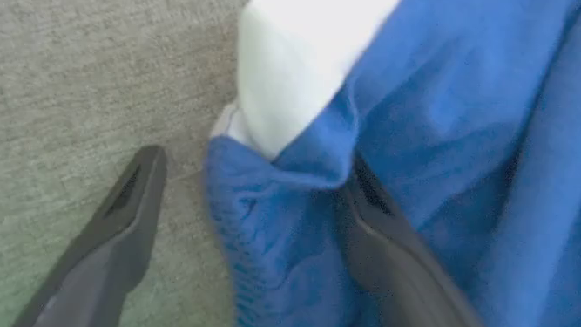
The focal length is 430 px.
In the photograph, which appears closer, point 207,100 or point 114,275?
point 114,275

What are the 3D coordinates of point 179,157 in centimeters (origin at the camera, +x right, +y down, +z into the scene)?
(-2.5, -0.1, 9.2)

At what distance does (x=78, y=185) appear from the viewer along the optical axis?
86 millimetres

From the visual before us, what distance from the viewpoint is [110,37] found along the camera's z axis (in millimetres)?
87

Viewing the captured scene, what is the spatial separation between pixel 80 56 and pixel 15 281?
1.93 inches

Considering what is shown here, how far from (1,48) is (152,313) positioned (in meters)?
0.066

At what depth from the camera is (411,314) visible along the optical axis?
0.072 metres

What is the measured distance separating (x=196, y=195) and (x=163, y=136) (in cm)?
1.5

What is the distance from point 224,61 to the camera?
95mm

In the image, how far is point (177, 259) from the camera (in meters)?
0.093

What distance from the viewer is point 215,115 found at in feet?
0.311

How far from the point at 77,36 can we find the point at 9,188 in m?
0.035

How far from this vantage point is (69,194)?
0.085 m

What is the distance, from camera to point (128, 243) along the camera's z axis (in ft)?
0.254

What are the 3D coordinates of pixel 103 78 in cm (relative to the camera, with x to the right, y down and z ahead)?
(-4.1, -1.9, 8.7)

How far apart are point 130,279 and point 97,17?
2.20 inches

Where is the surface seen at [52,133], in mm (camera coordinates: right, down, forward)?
(-50, -6, 84)

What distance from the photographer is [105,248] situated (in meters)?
0.074

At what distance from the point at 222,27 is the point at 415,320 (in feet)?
0.229
